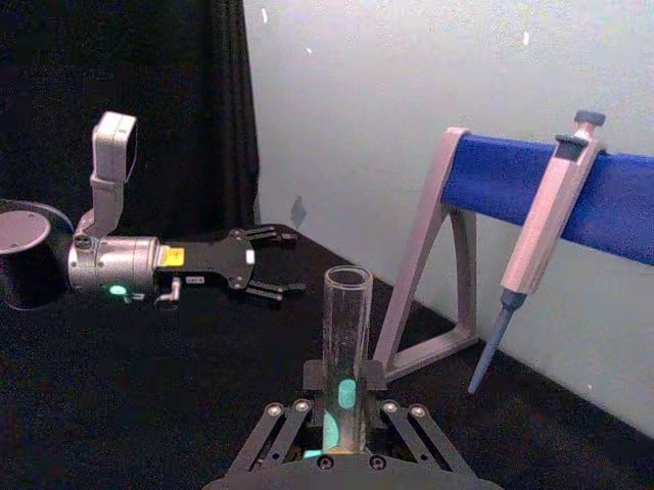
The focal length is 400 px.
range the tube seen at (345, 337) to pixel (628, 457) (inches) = 15.2
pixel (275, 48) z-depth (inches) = 33.6
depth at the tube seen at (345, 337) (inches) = 5.3
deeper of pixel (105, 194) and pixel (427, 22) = pixel (427, 22)
